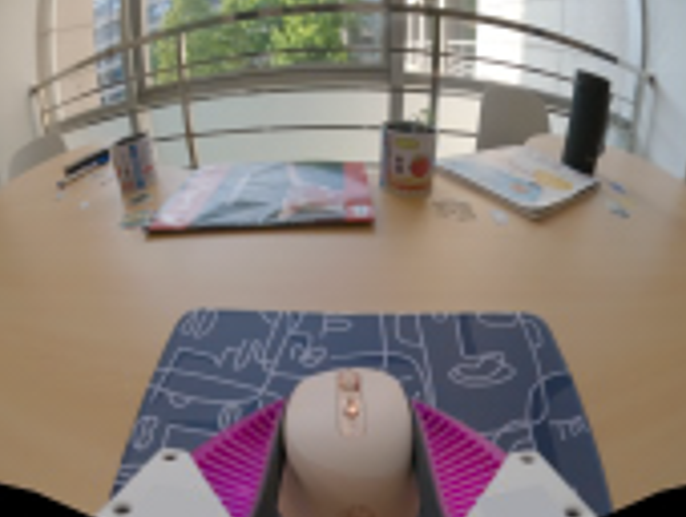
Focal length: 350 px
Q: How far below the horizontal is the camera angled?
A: 35 deg
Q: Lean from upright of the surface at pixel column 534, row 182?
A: 90 deg
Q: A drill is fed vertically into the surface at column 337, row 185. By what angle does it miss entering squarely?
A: 1 deg
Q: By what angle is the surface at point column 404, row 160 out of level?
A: 85 deg
